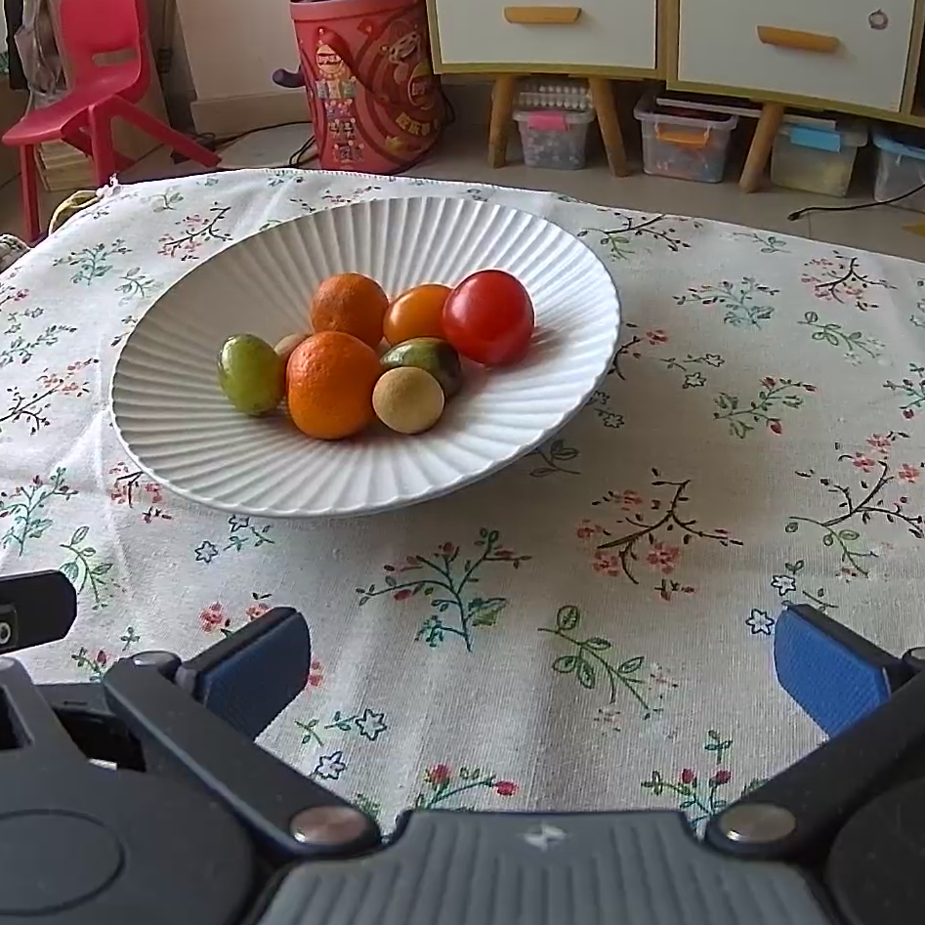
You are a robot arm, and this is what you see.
Question: Pushing the green fruit seen at column 251, row 373 from its right side in the image, would it travel toward the middle or the edge of the photo?
Answer: The edge.

Question: If the aim is to nudge the red tomato seen at column 489, row 319 so it ends up nearer the green fruit seen at column 251, row 373, should the gripper contact the red tomato seen at column 489, row 319 on its left or right side from the camera's perspective?
Answer: Right.

